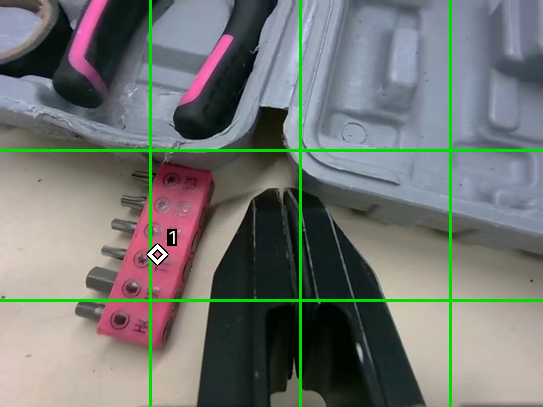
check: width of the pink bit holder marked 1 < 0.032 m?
Yes.
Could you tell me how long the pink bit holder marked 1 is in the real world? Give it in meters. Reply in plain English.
The real-world length of the pink bit holder marked 1 comes to approximately 0.049 m.
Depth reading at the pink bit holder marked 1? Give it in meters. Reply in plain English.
The camera sees the pink bit holder marked 1 at a depth of 0.088 m.
